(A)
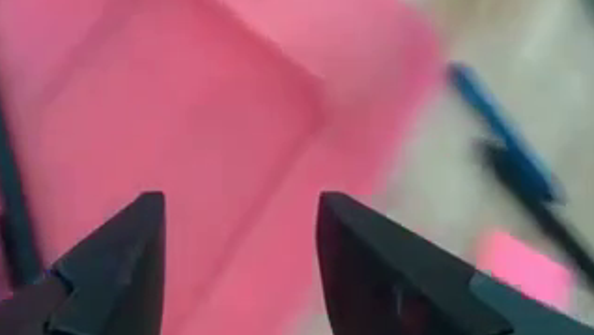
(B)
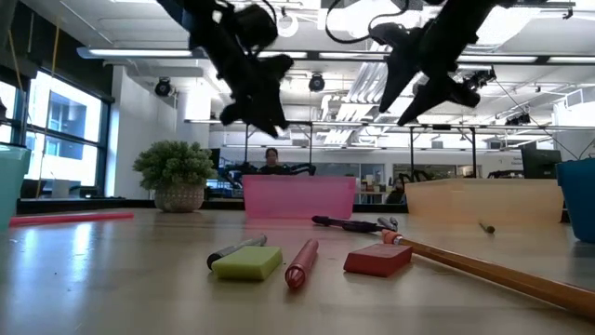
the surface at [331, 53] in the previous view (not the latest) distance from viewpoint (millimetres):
280
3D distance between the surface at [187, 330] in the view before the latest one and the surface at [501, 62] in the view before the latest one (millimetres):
218
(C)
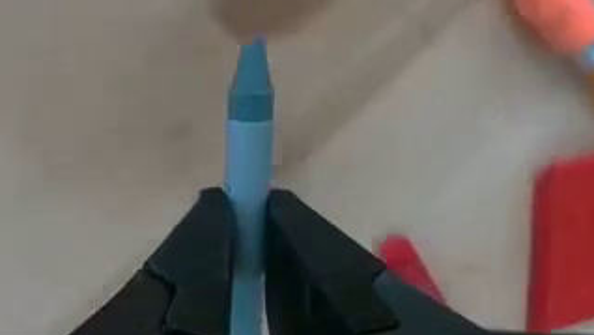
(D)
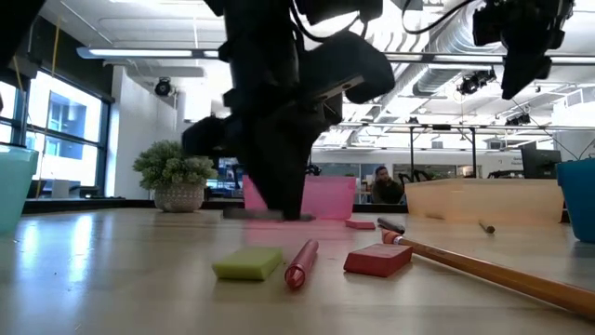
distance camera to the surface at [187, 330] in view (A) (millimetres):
248
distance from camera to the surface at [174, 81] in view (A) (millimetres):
262
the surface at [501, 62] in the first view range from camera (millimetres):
342
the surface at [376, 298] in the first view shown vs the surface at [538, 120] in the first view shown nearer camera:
surface at [376, 298] in the first view shown
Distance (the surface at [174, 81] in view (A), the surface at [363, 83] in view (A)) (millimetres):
86
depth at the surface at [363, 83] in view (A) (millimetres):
283
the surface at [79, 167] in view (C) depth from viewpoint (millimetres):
115
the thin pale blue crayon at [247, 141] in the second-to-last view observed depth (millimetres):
97
